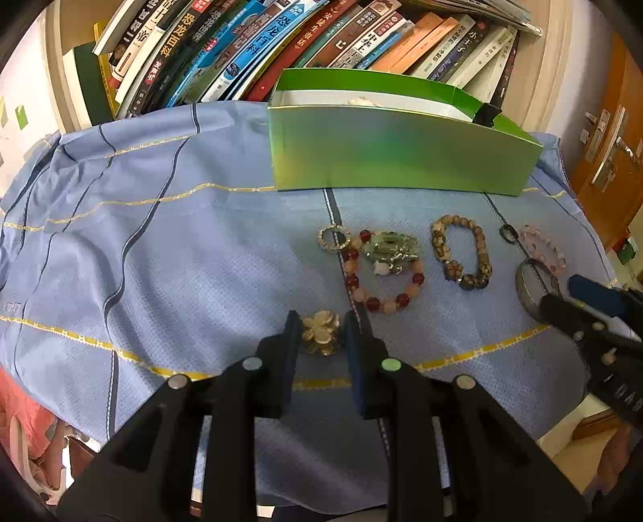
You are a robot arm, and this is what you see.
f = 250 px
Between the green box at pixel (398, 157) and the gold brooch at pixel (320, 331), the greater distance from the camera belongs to the green box.
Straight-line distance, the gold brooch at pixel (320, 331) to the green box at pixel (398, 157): 14.6 centimetres.
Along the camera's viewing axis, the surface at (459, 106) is 29.5 centimetres out.
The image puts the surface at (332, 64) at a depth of 28.0 centimetres.
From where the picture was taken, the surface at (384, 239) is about 16.0 centimetres away.
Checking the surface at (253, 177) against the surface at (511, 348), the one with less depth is the surface at (511, 348).
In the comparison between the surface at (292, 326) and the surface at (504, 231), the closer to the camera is the surface at (292, 326).
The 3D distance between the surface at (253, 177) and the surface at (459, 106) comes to 33.5 centimetres.
